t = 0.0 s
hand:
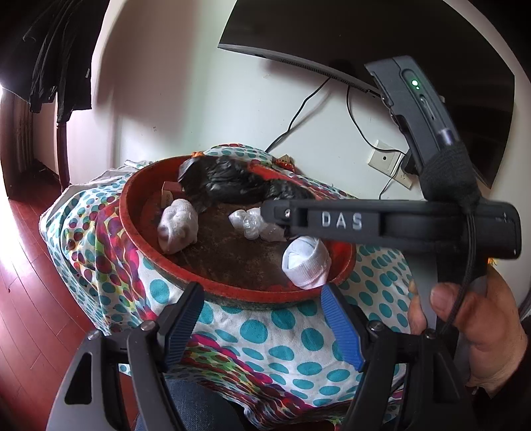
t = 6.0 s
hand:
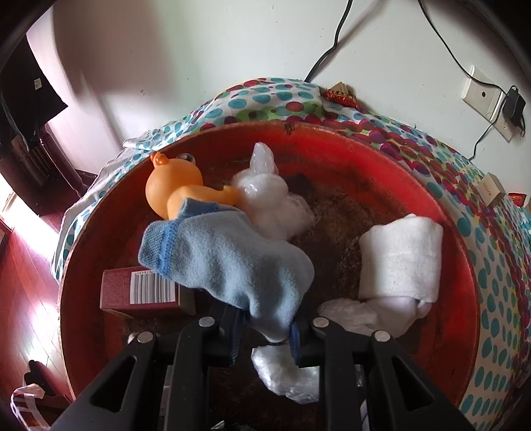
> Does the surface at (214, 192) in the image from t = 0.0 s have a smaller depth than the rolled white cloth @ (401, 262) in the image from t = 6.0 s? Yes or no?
no
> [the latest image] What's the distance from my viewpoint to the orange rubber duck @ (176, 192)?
approx. 13 cm
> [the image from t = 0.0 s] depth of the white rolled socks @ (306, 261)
approx. 21 cm
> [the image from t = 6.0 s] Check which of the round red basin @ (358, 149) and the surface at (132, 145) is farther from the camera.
the surface at (132, 145)
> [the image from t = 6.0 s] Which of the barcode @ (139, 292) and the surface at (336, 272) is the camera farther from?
the surface at (336, 272)
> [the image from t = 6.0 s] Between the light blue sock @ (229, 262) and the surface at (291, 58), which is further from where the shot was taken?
the surface at (291, 58)
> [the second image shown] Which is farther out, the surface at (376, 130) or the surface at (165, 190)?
the surface at (376, 130)
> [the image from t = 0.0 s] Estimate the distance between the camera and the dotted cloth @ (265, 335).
approx. 17 cm
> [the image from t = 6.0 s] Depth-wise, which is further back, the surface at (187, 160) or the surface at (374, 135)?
the surface at (374, 135)
